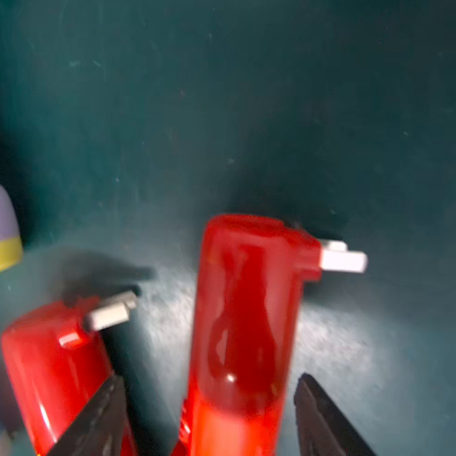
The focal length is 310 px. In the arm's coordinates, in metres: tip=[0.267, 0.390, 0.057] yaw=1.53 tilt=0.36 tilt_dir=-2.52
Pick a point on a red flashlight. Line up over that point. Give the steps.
Red flashlight: pixel (245, 311)
Where the gripper would land: (208, 386)
Offset right in the picture ≈ 0.011 m
Offset up in the picture ≈ 0.024 m
Picture right, in the arm's axes = (cos(yaw), sin(yaw)) = (cos(1.53), sin(1.53)) = (0.041, 0.999)
Picture up, in the arm's axes = (-sin(yaw), cos(yaw)) = (-0.999, 0.041)
Move = offset right * picture right + offset up * picture up = 0.011 * (0.041, 0.999) + 0.024 * (-0.999, 0.041) = (-0.024, 0.012) m
Target = tip + move = (0.267, 0.390) + (-0.024, 0.012) = (0.243, 0.402) m
Length of the move = sqrt((-0.024)^2 + 0.012^2) = 0.027 m
Lined up before moving (within 0.02 m)? 0.027 >= 0.02, so no
